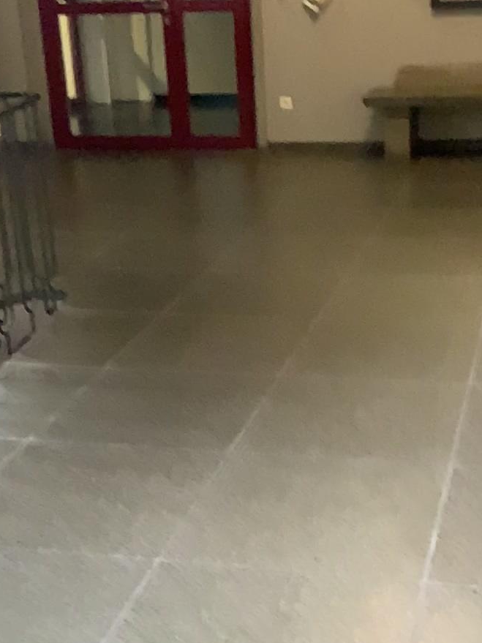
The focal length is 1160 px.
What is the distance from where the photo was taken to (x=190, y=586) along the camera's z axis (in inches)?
112

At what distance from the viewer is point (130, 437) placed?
3715 millimetres

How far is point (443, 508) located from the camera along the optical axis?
3.14 m

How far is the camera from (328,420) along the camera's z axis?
3.75 meters

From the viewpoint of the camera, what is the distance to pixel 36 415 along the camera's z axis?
3.92 meters

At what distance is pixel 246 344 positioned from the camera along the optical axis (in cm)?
446

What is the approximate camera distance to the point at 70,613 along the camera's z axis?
109 inches

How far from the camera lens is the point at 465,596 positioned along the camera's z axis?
2.72 meters

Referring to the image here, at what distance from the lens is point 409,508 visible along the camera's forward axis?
124 inches
